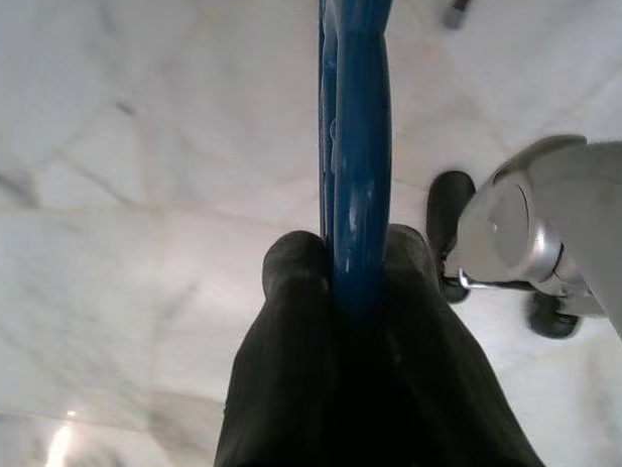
The depth of the point at [369, 252] is 67 mm.
Of the point at [267, 203] and the point at [375, 205], the one sitting further away is the point at [267, 203].
Of the point at [216, 251] and the point at [361, 130], the camera is closer to the point at [361, 130].
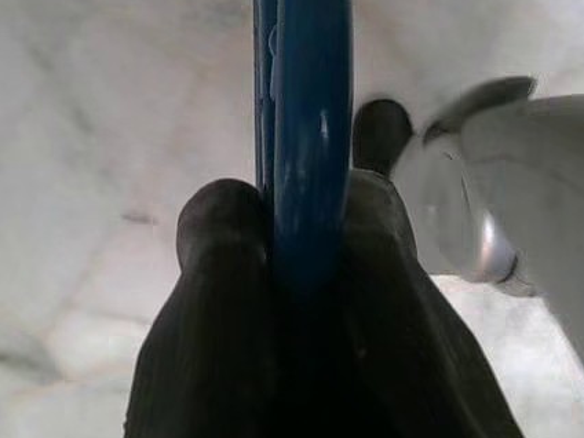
The depth of the point at [46, 262] is 637 mm.
Of the point at [518, 149] and the point at [373, 199], the one sitting further away is the point at [518, 149].
Of the point at [3, 405] and the point at [274, 277], the camera is closer to the point at [274, 277].
